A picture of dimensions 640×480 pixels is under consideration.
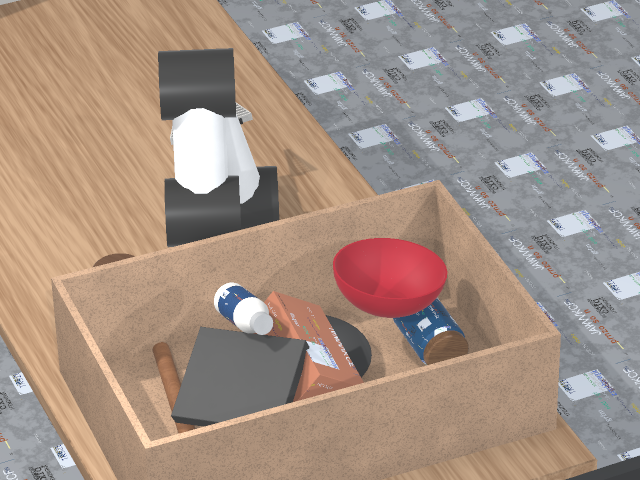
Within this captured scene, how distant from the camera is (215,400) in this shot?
3.660 metres

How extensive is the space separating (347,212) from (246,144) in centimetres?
19.1

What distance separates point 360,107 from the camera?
5.502 m

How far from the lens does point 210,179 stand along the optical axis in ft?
12.615

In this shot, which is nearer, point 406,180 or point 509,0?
point 406,180

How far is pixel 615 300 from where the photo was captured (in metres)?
4.964

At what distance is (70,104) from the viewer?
441.7cm

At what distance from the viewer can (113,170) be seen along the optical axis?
167.72 inches

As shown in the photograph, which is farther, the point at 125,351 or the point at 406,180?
the point at 406,180

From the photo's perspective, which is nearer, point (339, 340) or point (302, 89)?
point (339, 340)

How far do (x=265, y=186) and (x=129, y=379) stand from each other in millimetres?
377

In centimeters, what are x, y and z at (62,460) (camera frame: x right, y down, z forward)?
(-44.7, 38.3, 462.2)

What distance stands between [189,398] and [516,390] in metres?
0.450

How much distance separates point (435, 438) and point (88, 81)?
1.126 m

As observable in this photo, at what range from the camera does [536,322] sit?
12.055 feet

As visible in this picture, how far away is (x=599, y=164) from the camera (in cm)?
532.3

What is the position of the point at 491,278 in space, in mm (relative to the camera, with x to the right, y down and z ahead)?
(244, 55, 3795)
